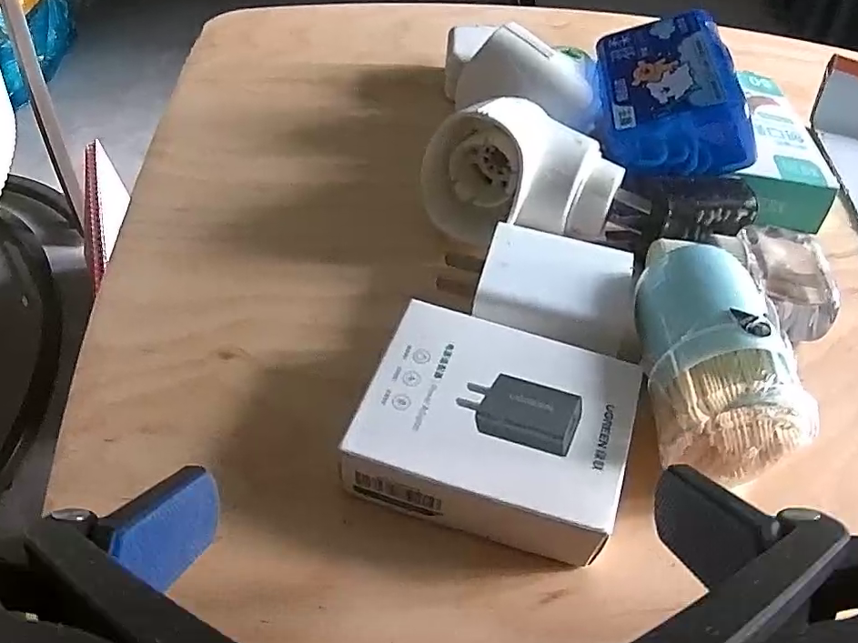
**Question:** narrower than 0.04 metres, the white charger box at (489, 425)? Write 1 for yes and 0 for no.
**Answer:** 0

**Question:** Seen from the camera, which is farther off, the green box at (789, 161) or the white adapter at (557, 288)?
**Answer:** The green box is farther.

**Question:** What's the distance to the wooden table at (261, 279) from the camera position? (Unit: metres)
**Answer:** The camera is 0.245 metres from the wooden table at (261, 279).

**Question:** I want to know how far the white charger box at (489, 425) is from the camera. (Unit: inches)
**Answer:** Its depth is about 7.1 inches.

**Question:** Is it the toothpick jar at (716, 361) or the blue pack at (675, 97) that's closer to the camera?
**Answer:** The toothpick jar is closer to the camera.

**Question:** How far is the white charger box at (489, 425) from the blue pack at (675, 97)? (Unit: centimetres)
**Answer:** Somewhere around 15.3 centimetres.

